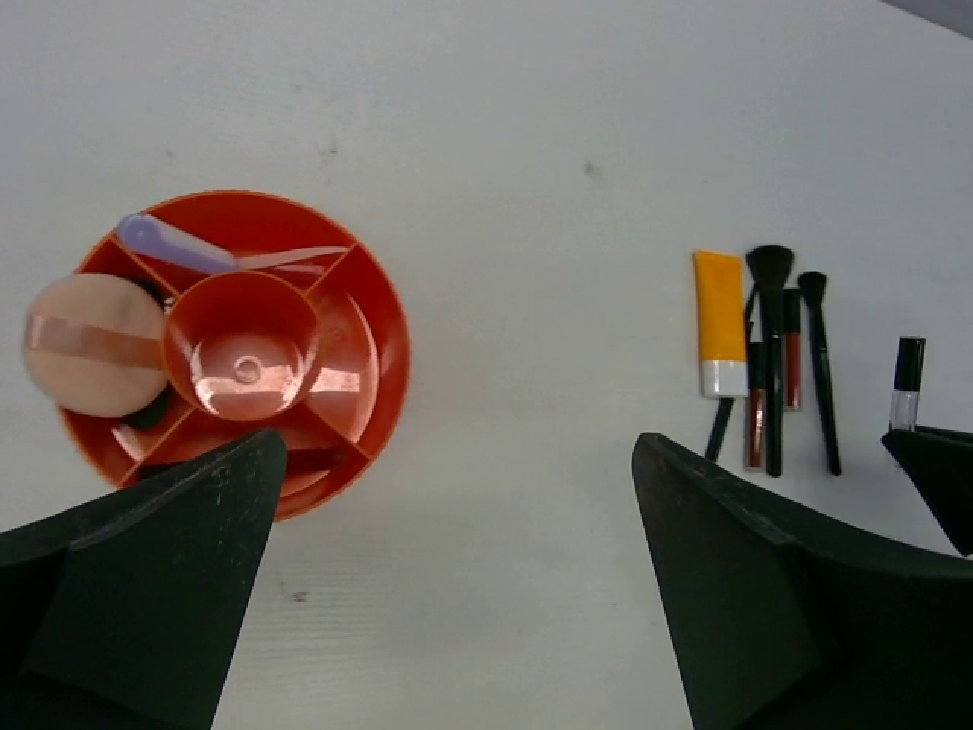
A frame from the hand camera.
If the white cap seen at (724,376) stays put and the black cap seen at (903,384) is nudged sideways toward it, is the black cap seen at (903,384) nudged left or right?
left
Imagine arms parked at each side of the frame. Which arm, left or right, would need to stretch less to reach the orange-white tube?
right
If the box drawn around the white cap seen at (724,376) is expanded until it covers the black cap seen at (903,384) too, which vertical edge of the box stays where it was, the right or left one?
left
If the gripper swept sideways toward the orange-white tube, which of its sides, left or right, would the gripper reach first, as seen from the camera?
left
